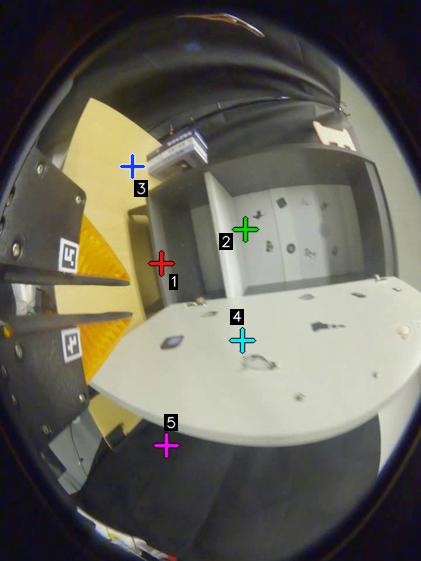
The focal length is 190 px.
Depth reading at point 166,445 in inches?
20.5 inches.
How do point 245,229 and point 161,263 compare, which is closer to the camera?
Point 161,263.
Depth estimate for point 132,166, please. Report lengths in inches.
22.0 inches.
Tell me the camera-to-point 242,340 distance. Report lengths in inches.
10.0 inches.
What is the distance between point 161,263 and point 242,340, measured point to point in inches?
14.4 inches.
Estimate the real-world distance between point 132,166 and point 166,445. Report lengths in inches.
42.3 inches.
